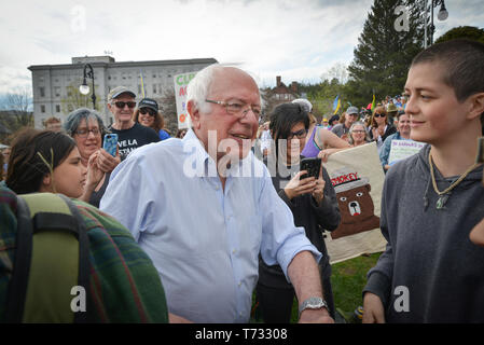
In this photo, of the man's eyeglasses at x=237, y=108 and the wristwatch, the one closer to the camera is the wristwatch.
In the real scene, the woman with sunglasses at x=302, y=207 and the elderly man with white hair at x=215, y=209 are separated by 59.7 centimetres, point to point.
Measured point to point, the wristwatch at x=313, y=304 and the man's eyeglasses at x=237, y=108 are 58.8 centimetres apart.
Measured from the camera, the woman with sunglasses at x=302, y=207 is 151.1 centimetres away.
Between point x=446, y=168 and point x=478, y=279, the distance is 27.0 centimetres.
Relative to the camera, point x=478, y=279 sits at a depth of 82.3 centimetres.
Along the camera's viewing axis, the elderly man with white hair at x=215, y=209 is 101.6 centimetres out.
From the camera's viewpoint, the closer of point x=300, y=249 and point x=56, y=139 is point x=300, y=249.
